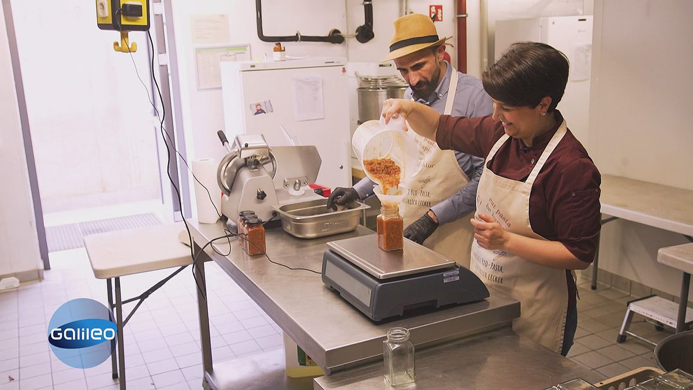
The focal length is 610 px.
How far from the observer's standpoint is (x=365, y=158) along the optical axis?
2064 mm

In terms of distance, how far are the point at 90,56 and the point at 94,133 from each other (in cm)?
84

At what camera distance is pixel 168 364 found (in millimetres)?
3469

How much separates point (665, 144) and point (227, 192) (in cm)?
287

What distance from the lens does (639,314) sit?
378 centimetres

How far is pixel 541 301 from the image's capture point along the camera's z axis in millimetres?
1880

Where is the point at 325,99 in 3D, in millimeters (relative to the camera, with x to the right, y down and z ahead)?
(-170, -773, 4938)

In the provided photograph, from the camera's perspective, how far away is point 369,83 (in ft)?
17.2

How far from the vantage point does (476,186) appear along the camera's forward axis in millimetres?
2463

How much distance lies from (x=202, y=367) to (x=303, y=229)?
1.43 meters

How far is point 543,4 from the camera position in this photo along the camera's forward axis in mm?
6133

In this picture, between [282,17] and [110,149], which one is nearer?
[282,17]

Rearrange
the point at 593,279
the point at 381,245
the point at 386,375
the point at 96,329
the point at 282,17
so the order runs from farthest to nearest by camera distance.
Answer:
1. the point at 282,17
2. the point at 593,279
3. the point at 96,329
4. the point at 381,245
5. the point at 386,375

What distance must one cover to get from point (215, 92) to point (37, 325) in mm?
2302

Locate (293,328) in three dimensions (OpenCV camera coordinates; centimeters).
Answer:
(-15, 38, 172)

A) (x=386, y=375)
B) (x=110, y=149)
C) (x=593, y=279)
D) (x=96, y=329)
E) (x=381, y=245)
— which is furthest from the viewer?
(x=110, y=149)

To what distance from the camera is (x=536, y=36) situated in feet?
18.0

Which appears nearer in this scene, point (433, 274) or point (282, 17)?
point (433, 274)

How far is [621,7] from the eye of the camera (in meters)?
4.09

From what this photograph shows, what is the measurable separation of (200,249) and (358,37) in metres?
3.46

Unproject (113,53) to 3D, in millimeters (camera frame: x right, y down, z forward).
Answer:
(-2551, -1549, 6703)

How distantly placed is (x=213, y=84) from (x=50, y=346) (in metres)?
2.47

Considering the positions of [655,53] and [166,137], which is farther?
[166,137]
